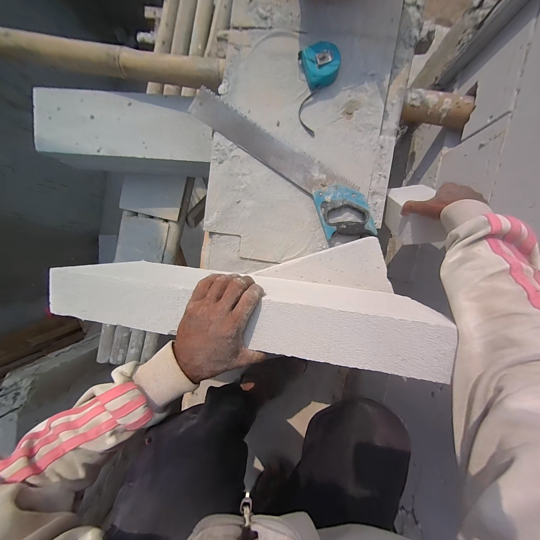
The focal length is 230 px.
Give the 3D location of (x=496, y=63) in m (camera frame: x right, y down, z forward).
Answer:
(0.522, -0.477, 0.531)

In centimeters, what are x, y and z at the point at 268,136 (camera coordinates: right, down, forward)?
(-0.4, -31.6, 54.5)

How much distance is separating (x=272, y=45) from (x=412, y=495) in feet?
3.674

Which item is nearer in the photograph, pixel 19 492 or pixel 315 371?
pixel 19 492

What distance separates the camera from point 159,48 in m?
0.930

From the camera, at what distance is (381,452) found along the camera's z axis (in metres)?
0.343

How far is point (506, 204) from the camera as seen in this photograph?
17.37 inches

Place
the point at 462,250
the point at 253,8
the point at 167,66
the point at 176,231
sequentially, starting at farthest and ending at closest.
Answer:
1. the point at 176,231
2. the point at 167,66
3. the point at 253,8
4. the point at 462,250

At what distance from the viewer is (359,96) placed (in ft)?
1.743

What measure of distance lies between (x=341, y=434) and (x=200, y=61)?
965 mm

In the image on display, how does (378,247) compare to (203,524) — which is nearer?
(203,524)

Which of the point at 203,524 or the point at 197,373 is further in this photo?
the point at 197,373

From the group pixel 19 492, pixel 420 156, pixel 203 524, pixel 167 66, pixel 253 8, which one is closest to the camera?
pixel 203 524

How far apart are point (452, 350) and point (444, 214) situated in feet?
0.739

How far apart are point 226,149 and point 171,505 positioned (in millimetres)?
607

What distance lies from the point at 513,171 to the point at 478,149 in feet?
0.431

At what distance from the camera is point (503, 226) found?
11.73 inches

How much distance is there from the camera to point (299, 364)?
57.7 centimetres

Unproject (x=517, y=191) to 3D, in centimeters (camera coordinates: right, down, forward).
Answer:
(45.6, -14.4, 42.5)

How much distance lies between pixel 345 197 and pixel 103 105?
2.814ft

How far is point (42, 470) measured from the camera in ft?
0.786

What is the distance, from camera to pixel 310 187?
0.542 m

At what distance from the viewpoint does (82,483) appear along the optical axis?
0.832 ft
